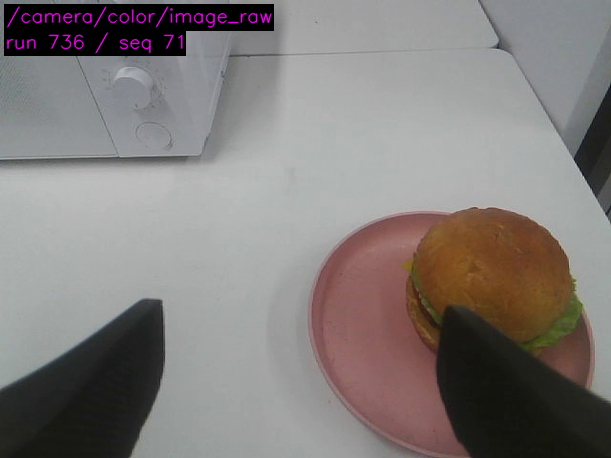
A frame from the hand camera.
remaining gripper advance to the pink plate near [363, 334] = 213 millimetres
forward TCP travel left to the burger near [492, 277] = 155 millimetres
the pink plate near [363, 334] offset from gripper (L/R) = Right: 49 millimetres
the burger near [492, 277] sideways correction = Right: 116 millimetres
